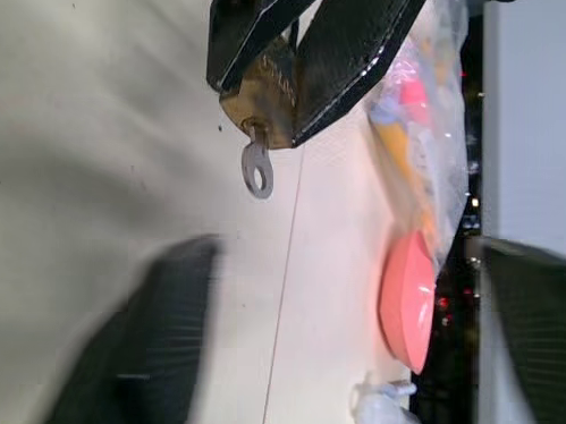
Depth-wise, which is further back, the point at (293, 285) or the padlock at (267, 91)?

the point at (293, 285)

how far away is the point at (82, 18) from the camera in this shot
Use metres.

0.129 metres

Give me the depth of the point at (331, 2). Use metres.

0.115 metres

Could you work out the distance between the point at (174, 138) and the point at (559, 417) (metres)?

0.134 metres

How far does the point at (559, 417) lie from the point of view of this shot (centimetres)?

7.2 centimetres

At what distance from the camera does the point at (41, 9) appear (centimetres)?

11.7 centimetres

